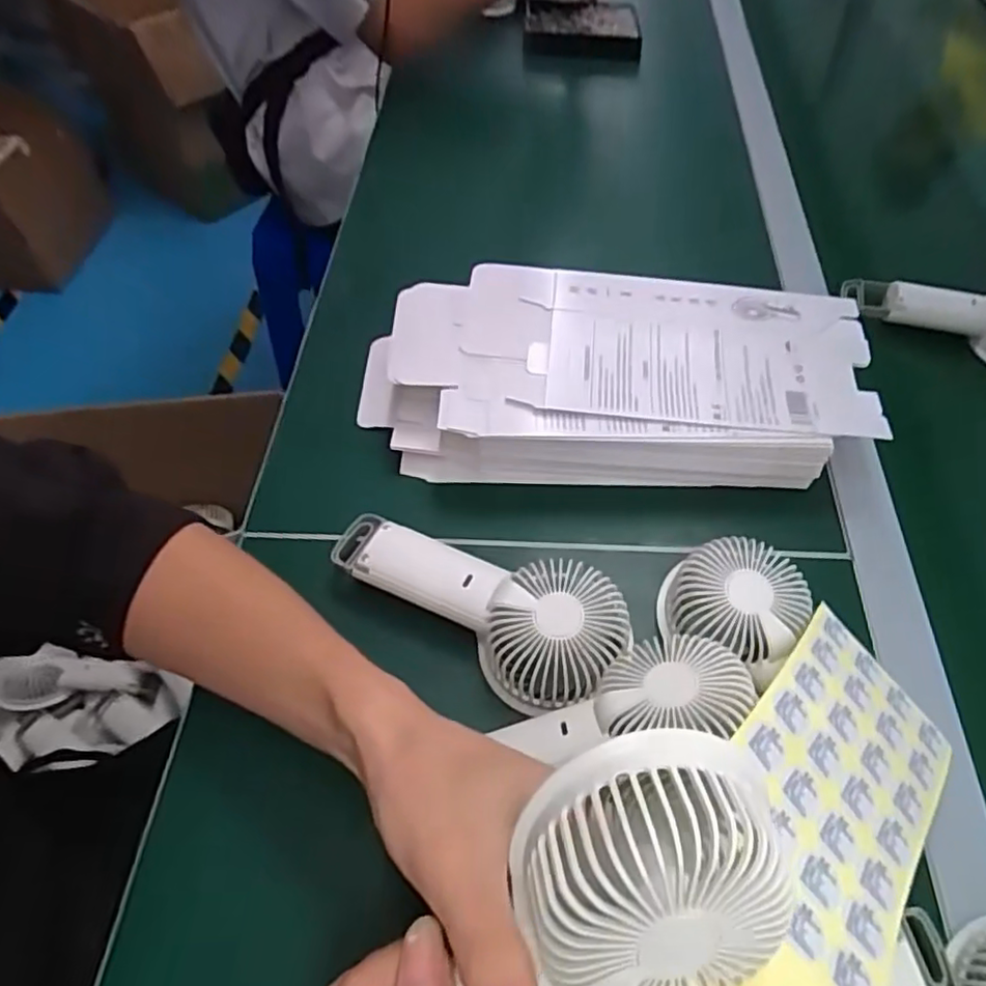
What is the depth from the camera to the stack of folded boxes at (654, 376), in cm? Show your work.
Opposite edges: (359, 396), (880, 403)
Real span across the view ≈ 38.2 cm
Span in pixels = √((880 - 359)² + (403 - 396)²) = 521 px
Focal length ≈ 650 px
Distance = focal length · real span / span in pixels = 650 · 38.2 / 521 = 47.7 cm
